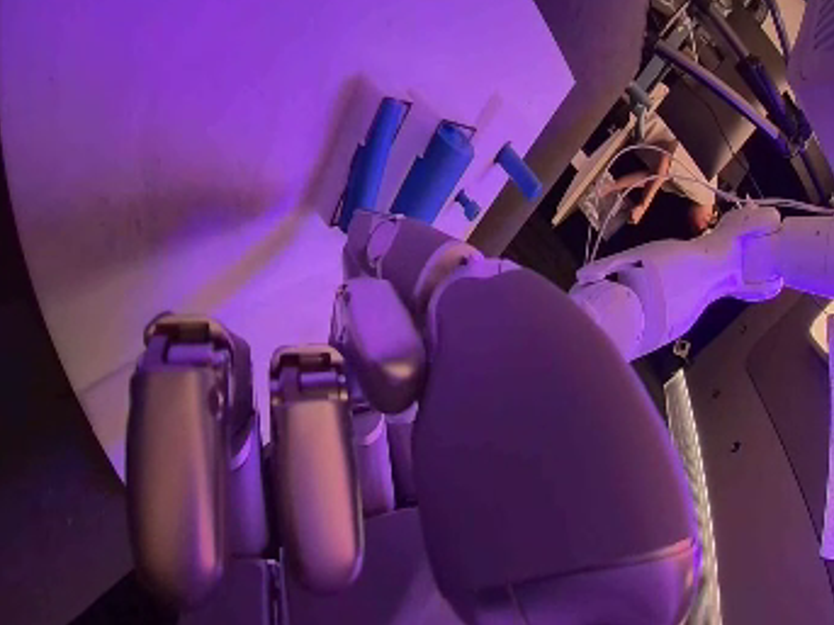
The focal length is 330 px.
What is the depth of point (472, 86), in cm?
16.8
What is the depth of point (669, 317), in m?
0.36
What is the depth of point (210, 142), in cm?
7.8
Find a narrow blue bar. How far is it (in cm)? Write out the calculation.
Location: (438, 169)
Edge pixels: (415, 163), (456, 185)
Span in the image = sqrt((456 - 415)**2 + (185 - 163)**2) = 47 px
Real span ~ 2.2 cm
Depth = focal length * real span / span in the image = 330 * 2.2 / 47 = 15.4 cm
